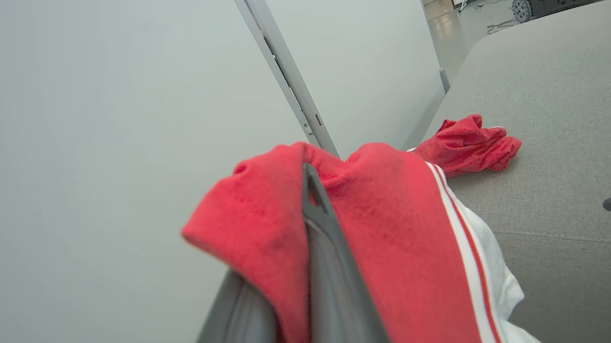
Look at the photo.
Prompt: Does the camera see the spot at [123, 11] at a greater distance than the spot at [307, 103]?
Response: No.

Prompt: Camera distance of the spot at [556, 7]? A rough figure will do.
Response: 1.85 metres.

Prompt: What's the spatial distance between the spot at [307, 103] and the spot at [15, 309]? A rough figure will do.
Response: 0.70 metres.

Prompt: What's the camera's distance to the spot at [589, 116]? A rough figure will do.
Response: 0.48 metres.

